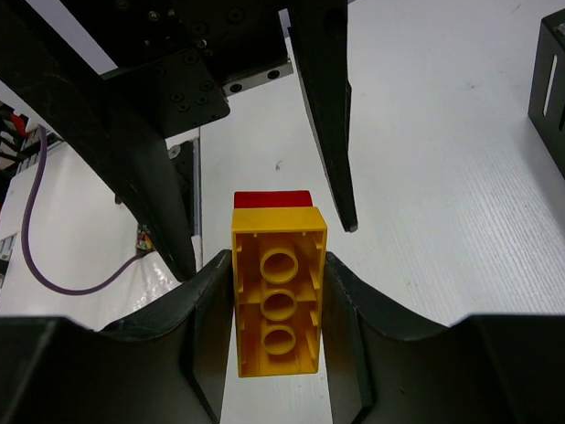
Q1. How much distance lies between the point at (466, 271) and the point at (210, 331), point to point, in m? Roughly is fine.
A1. It comes to 0.34 meters.

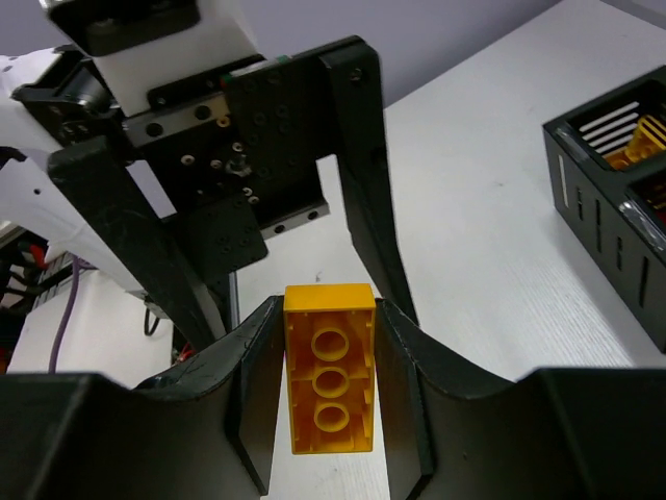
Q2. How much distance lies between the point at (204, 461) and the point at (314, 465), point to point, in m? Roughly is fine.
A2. It comes to 0.43 meters.

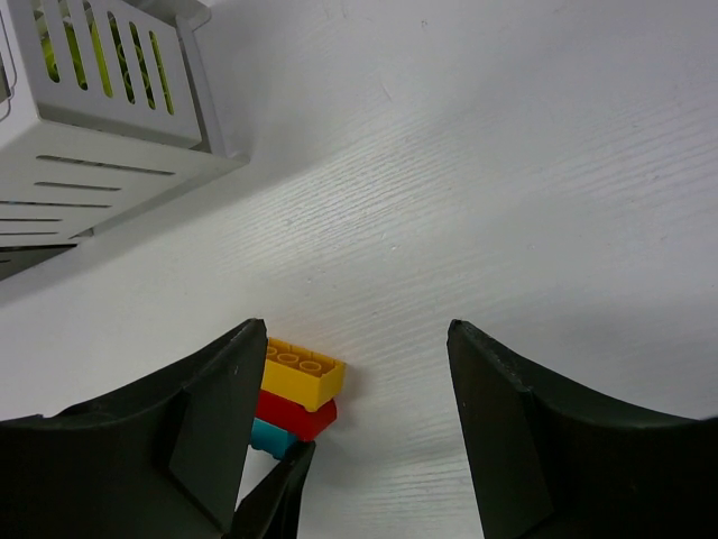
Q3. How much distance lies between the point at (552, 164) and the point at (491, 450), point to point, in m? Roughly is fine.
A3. It comes to 0.16 meters.

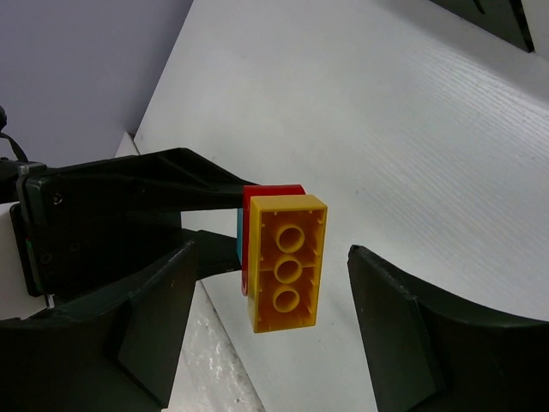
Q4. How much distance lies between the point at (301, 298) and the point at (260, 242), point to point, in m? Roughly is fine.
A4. It comes to 0.04 meters.

